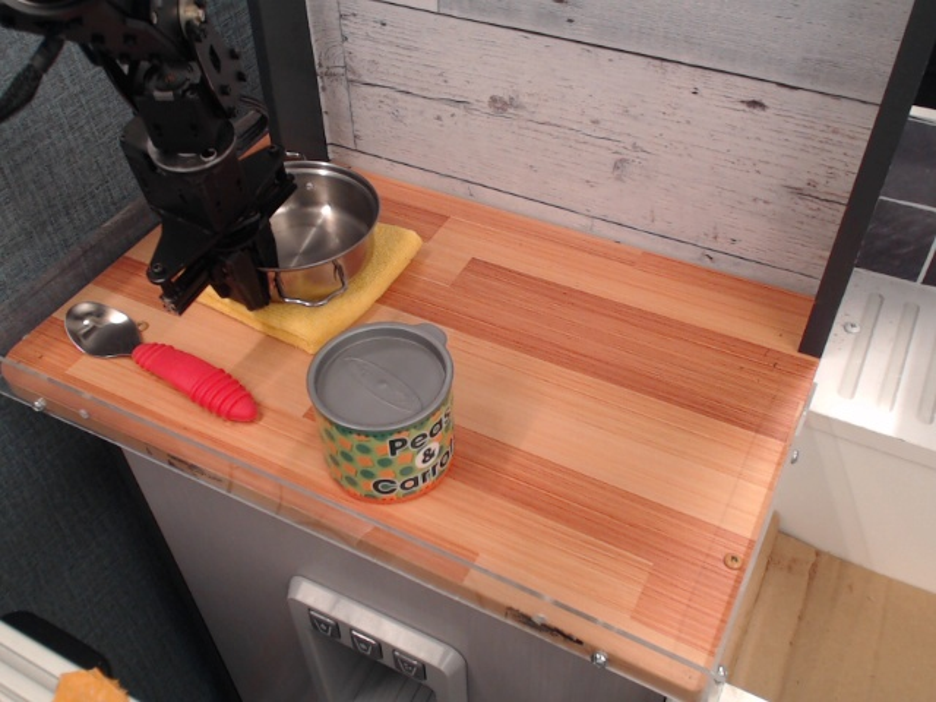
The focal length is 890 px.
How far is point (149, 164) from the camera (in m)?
0.418
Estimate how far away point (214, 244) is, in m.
0.447
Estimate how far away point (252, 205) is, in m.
0.463
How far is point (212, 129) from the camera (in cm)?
39.7
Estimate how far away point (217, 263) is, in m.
0.447
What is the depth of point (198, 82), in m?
0.379
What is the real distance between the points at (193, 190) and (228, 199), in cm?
2.2
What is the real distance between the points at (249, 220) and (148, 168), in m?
0.059
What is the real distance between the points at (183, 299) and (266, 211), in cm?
6.3
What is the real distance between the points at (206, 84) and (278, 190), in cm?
11.1
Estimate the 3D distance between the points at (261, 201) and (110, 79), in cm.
11.4
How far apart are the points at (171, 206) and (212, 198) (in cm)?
3.0
